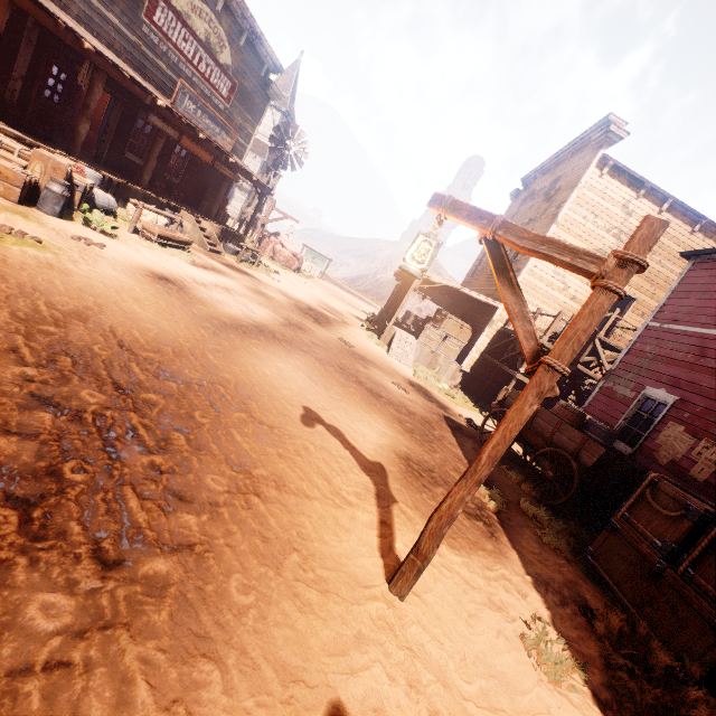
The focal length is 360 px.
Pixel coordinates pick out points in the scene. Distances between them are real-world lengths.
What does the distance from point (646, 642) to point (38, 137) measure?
53.0 feet

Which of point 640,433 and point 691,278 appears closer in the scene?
point 640,433

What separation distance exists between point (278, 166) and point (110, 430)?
25060mm

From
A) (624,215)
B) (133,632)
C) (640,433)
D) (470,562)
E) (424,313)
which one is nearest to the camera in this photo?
(133,632)

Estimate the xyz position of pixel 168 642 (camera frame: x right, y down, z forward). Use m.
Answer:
(-0.99, 1.49, 1.87)

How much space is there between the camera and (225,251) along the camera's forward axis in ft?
55.7

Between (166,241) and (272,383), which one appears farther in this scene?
(166,241)

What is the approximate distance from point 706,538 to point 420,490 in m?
3.51

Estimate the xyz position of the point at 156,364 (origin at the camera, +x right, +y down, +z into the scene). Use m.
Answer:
(-2.46, 0.07, 4.36)

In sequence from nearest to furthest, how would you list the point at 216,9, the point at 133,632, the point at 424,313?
1. the point at 133,632
2. the point at 216,9
3. the point at 424,313

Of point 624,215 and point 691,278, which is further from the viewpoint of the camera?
point 624,215

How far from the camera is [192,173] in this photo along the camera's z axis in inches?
646

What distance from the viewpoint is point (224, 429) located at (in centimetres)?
388

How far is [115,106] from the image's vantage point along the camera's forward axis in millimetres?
12109

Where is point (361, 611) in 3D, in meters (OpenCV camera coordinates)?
(0.03, 1.88, 2.65)

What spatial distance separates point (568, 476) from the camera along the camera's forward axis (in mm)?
7363

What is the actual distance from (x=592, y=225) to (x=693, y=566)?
47.6ft

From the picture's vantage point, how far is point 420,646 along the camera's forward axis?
8.79 ft

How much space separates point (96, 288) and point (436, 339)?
43.1 ft

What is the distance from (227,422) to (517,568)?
156 inches

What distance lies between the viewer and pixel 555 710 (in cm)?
276

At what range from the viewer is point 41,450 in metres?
2.51

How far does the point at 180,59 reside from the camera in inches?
516
